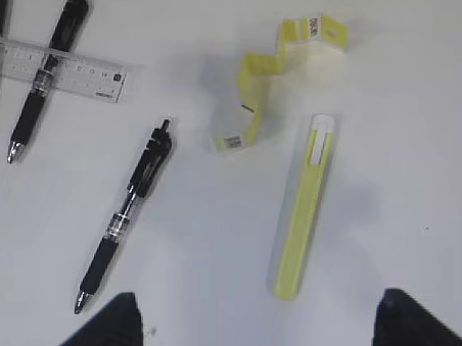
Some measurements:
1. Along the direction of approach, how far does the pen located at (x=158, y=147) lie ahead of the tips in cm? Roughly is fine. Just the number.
24
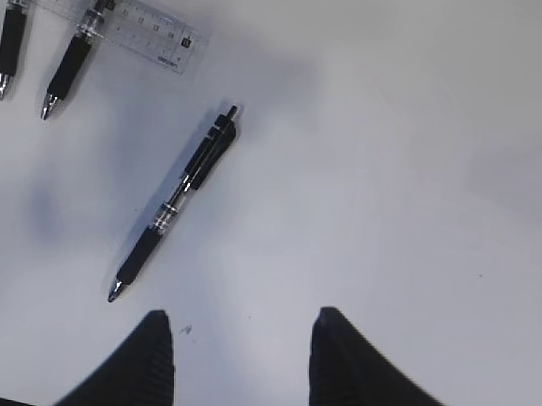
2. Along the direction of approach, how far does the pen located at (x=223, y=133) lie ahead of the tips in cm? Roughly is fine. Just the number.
20
